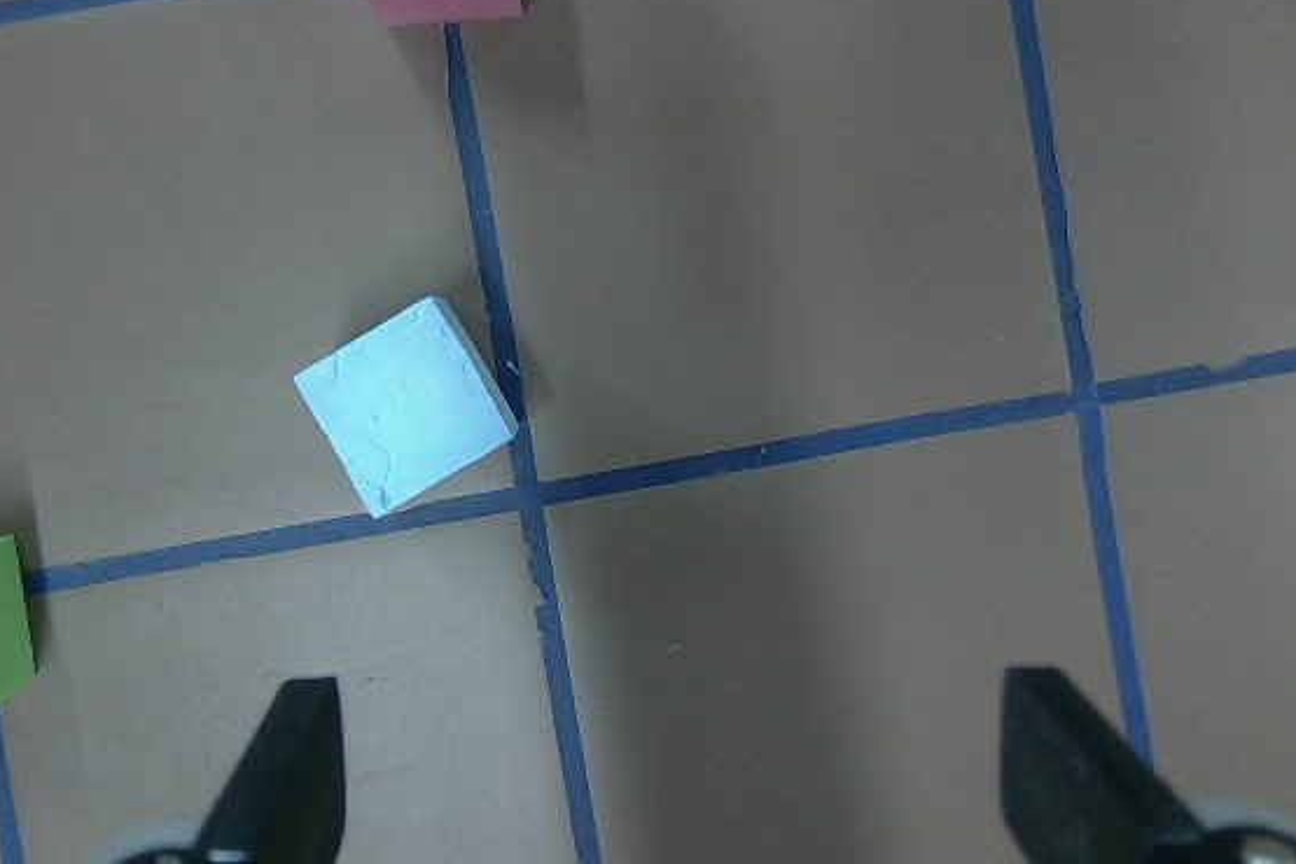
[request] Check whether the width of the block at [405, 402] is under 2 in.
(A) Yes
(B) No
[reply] B
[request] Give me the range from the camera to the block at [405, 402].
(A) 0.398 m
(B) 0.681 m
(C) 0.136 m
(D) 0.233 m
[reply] A
